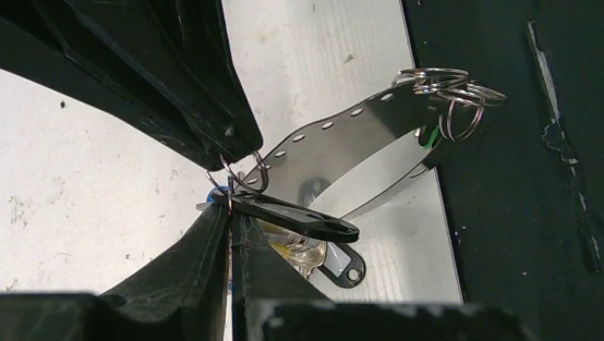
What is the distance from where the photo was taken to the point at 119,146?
36.9 centimetres

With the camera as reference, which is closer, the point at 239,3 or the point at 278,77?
the point at 278,77

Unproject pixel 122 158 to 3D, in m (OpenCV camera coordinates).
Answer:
(-0.144, -0.010, 0.364)

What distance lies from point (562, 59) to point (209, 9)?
0.208 metres

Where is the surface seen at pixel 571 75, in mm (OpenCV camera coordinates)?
(140, -50, 261)

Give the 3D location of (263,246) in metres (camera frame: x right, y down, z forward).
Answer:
(-0.009, 0.017, 0.105)

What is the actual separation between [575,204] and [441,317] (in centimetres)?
24.7

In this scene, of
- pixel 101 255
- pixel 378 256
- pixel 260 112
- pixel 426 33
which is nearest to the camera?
pixel 378 256

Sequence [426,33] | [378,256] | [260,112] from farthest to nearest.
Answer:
1. [260,112]
2. [426,33]
3. [378,256]

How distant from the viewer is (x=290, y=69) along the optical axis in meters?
0.326

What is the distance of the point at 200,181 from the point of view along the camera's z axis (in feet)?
1.090

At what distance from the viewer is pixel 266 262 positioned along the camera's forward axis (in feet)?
0.312

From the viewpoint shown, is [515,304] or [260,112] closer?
[515,304]

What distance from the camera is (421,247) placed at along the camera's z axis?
0.270 metres

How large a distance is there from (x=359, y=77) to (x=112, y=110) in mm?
207

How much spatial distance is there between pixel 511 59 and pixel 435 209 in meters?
0.094

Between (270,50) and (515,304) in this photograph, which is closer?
(515,304)

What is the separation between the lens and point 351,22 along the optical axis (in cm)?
31.8

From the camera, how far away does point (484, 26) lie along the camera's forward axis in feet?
0.934

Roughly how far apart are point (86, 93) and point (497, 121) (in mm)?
223

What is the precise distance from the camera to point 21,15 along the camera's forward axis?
0.099 metres

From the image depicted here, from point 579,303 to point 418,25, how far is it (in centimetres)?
17.5

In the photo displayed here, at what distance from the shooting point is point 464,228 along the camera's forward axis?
26.4 centimetres
